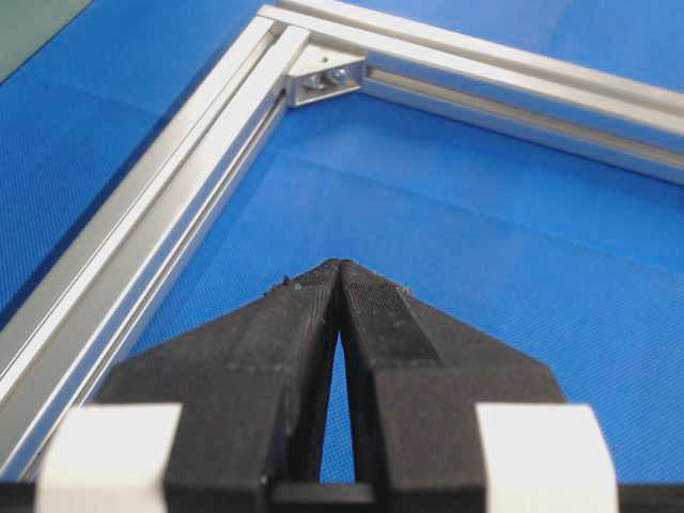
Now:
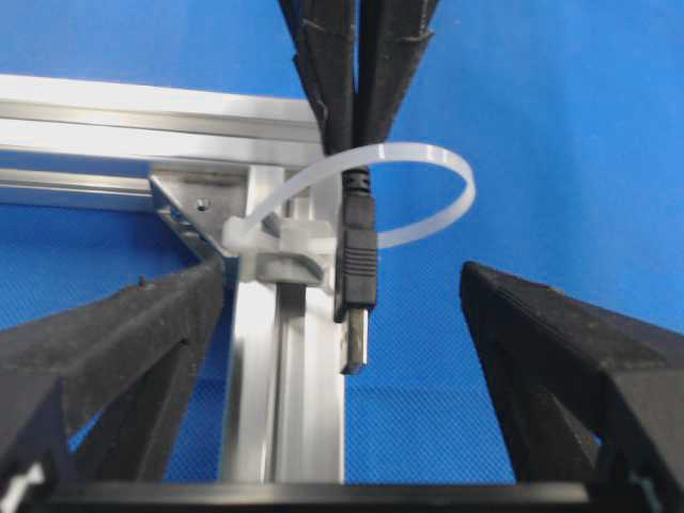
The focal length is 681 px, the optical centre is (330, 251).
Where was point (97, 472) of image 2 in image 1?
on the gripper
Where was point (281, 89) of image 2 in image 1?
out of view
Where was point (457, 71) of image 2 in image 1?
out of view
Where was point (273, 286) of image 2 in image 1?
out of view
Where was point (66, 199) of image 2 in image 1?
[646, 165]
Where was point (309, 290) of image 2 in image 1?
out of view
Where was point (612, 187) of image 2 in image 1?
out of view
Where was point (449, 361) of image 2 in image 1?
out of view
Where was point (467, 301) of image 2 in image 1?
on the gripper
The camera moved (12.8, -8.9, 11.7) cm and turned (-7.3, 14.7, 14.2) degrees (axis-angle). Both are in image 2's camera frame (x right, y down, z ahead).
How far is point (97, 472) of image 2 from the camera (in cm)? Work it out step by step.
Match in image 1: it moves with the camera, so can't triangulate
Estimated depth ~ 10.8 cm
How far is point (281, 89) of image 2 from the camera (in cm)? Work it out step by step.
Match in image 1: out of view, so can't triangulate
Estimated depth ~ 25.7 cm
